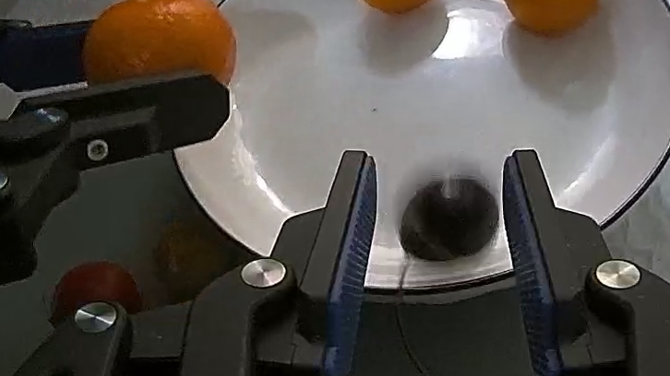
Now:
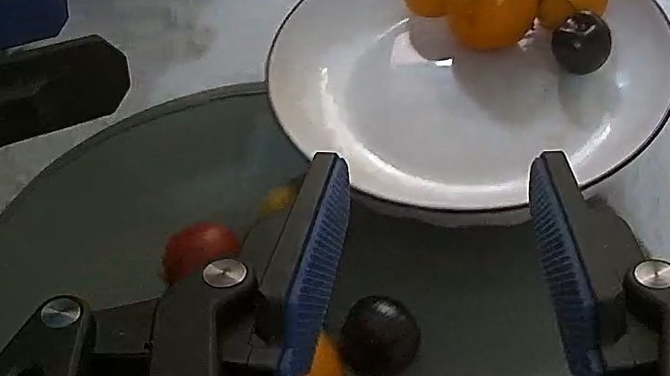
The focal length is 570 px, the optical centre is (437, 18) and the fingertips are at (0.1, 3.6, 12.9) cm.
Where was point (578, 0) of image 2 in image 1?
out of view
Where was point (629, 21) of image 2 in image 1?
[627, 16]
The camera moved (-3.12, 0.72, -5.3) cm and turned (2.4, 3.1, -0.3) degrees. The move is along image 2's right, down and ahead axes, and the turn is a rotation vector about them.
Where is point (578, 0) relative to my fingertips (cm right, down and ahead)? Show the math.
In image 1: out of view, so can't triangulate
Estimated depth ≈ 25.8 cm
Right of the camera = (x - centre x) × depth / focal length = (578 - 437) × 25.8 / 570 = 6.4 cm
Down from the camera = (y - centre y) × depth / focal length = (0 - 18) × 25.8 / 570 = -0.8 cm
From the fingertips = (right, down, depth) - fingertips = (6.4, -0.8, 25.8) - (0.1, 3.6, 12.9) = (6.3, -4.4, 12.9) cm
Between the fingers? no
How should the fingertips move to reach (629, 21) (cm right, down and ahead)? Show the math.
In image 1: (627, 16)
Lens distortion: small
Corrected for the turn = (627, 16) rotated by (-2.4, -3.1, 0.3) degrees = (593, 41)
Parallax in x = 593 - 629 = -36 px
Pixels from centre = 593 - 437 = 156 px
Depth = (focal length × move right - pixels from centre × move ahead) / parallax = (570 × (-3.12) - 156 × (-5.3)) / (-36) = (-1778.4 - (-826.8)) / (-36) = -951.6 / (-36) = 26.4 cm
Right of the camera ≈ 9.3 cm
Down from the camera ≈ 0.2 cm
From the fingertips = (right, down, depth) - fingertips = (9.3, 0.2, 26.4) - (0.1, 3.6, 12.9) = (9.2, -3.4, 13.5) cm
Between the fingers? no
